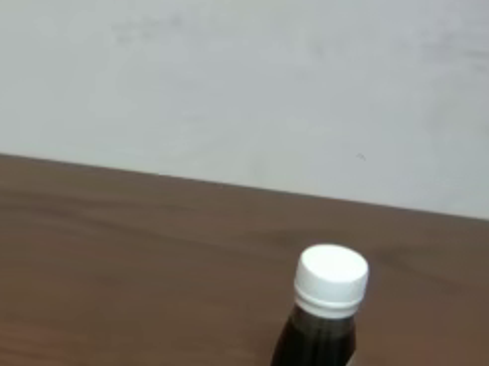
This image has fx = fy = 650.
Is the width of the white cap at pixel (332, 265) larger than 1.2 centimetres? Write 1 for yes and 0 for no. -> 1
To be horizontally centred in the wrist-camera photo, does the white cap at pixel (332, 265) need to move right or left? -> Left.
